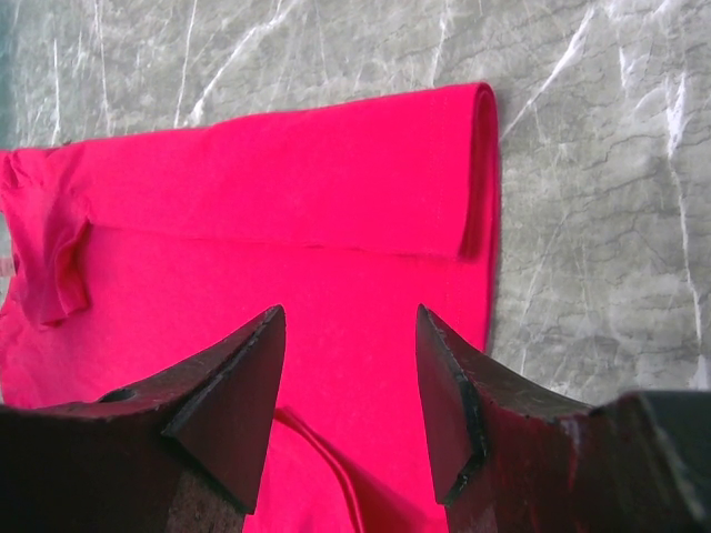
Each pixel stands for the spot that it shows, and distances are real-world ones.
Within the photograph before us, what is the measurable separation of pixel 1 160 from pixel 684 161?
0.671 metres

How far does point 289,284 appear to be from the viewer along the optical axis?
282 mm

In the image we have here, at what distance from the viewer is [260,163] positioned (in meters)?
0.283

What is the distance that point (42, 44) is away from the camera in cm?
50.2

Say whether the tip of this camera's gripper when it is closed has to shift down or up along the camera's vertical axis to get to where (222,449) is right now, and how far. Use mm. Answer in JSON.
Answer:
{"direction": "down", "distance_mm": 18}

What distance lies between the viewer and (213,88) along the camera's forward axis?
32.7 centimetres

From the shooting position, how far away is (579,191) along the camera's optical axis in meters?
0.188

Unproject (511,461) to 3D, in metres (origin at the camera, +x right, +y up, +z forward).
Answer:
(0.017, -0.023, 0.051)

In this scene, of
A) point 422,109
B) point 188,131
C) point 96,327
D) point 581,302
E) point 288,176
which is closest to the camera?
point 581,302

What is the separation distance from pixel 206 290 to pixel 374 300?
0.154 metres

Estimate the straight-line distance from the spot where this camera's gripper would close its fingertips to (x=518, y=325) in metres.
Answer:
0.096

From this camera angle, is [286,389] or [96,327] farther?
[96,327]

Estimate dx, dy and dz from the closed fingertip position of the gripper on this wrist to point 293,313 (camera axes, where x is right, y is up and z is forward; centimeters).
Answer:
(-4.0, -1.3, 13.2)

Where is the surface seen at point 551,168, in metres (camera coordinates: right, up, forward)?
(0.084, 0.043, 0.194)

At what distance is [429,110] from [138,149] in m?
0.281

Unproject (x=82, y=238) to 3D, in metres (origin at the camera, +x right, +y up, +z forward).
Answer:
(-0.292, 0.027, 0.449)

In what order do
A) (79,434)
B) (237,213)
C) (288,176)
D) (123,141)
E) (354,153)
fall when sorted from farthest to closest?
(123,141)
(237,213)
(288,176)
(354,153)
(79,434)

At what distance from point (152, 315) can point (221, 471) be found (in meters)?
0.331

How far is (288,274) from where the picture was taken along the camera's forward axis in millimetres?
282

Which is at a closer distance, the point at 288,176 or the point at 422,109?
the point at 422,109

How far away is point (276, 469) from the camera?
11.36 inches

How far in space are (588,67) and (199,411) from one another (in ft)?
0.652

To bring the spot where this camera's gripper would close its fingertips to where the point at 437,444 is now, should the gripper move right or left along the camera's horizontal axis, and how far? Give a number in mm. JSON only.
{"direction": "right", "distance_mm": 23}

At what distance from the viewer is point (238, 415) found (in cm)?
9.6

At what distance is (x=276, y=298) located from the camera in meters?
0.290

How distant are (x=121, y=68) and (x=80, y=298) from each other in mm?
234

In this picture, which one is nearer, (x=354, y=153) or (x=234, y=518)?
(x=234, y=518)
